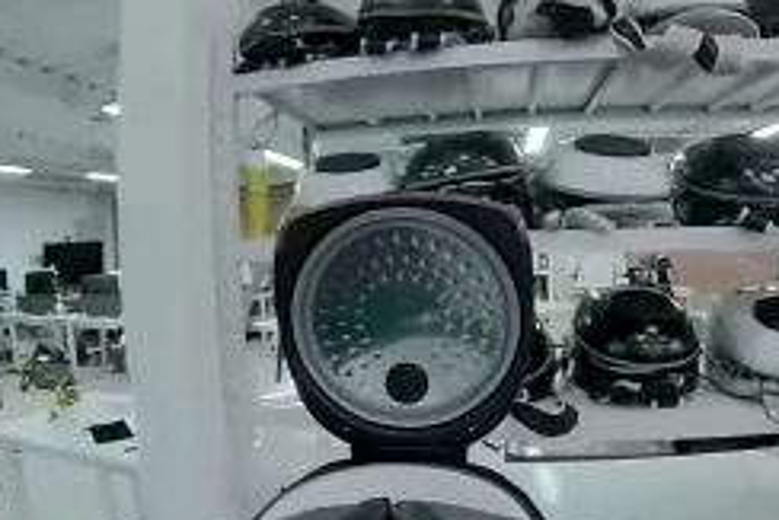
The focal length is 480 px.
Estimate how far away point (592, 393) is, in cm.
115.2
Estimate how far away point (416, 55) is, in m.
1.044
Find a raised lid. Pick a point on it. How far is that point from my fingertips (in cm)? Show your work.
Where the fingertips would meet: at (362, 497), depth ≈ 10.7 cm
Raised lid: at (400, 320), depth ≈ 50.0 cm
Forward = object depth − fingertip depth = 50.0 − 10.7 = 39.3 cm
Right of the fingertips ≈ 1.6 cm
Down from the fingertips ≈ -0.1 cm
Straight-line distance = √(forward² + right² + down²) = √(39.3² + 1.6² + (-0.1)²) = 39.3 cm
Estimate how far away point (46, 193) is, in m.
5.301
